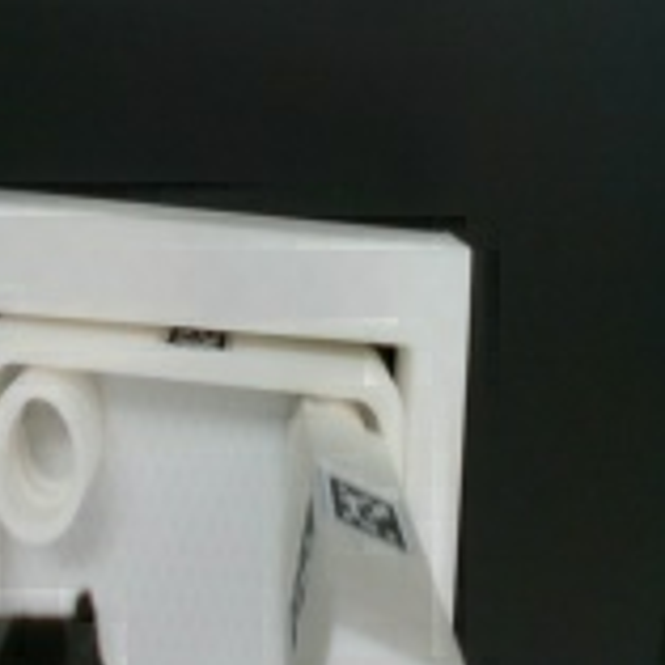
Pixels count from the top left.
> In this picture, how far from the camera is the leg at column 366, row 620?
14.5 centimeters
> depth from camera for the point at column 124, row 556
25.8 centimeters
> Of the point at column 578, row 374 and the point at column 129, row 353, which one is farther from the camera?
the point at column 578, row 374
> Please give distance of the point at column 124, row 556 from the leg at column 366, row 620.
14.3 centimeters
> What is the distance between the camera and the round socket at column 48, row 451?
24.9 centimeters
> If you measured from the camera, would the point at column 218, row 154 or the point at column 345, row 518 be closer?
the point at column 345, row 518
